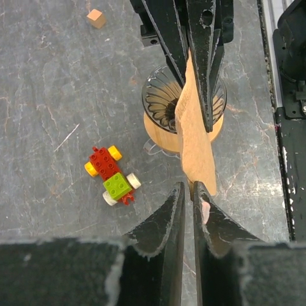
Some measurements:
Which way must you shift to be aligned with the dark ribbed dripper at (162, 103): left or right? left
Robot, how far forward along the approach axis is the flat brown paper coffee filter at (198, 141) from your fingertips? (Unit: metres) 0.029
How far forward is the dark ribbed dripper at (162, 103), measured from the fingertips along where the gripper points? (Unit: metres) 0.225
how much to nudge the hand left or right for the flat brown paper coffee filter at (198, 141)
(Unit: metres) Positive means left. -0.006
